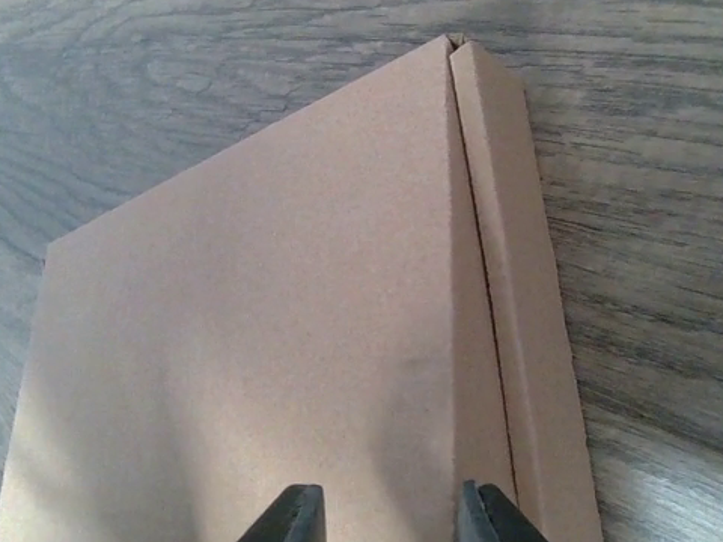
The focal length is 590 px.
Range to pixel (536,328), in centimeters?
12.7 cm

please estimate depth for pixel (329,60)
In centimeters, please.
19.4 cm

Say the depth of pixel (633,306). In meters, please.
0.132 m

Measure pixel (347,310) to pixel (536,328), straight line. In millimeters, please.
42 mm

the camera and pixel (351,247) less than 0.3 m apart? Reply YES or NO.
YES

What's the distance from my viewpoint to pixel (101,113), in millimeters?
285 mm

